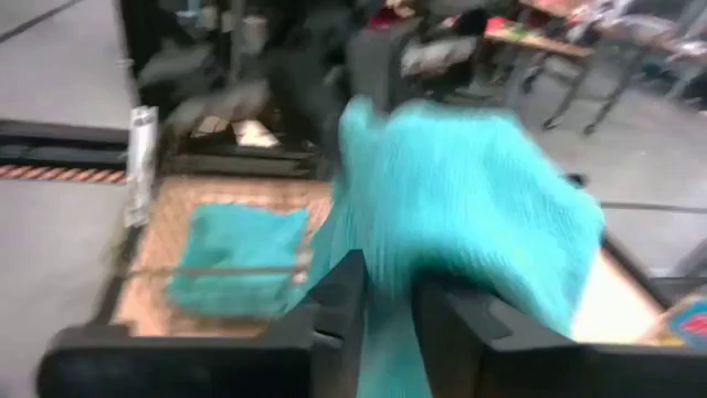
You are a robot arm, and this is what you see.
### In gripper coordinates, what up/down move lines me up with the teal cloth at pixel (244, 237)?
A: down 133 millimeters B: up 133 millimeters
A

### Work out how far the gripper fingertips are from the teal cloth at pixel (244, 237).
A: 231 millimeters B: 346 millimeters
B

